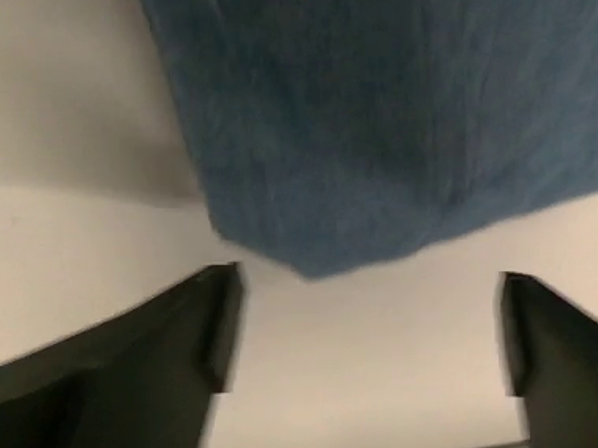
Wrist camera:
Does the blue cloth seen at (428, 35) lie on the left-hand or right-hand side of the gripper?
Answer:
It's right for the blue cloth seen at (428, 35).
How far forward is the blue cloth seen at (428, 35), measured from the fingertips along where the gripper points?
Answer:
Estimated 34 mm.
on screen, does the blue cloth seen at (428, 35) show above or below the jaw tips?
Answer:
The blue cloth seen at (428, 35) appears above the jaw tips in the camera image.
